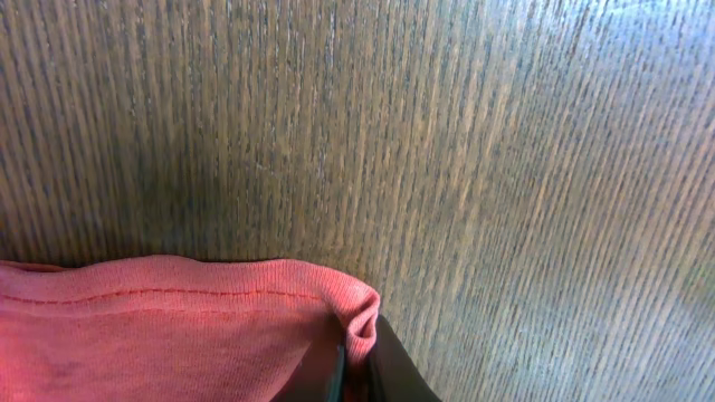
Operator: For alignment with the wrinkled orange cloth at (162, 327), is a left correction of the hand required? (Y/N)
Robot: Y
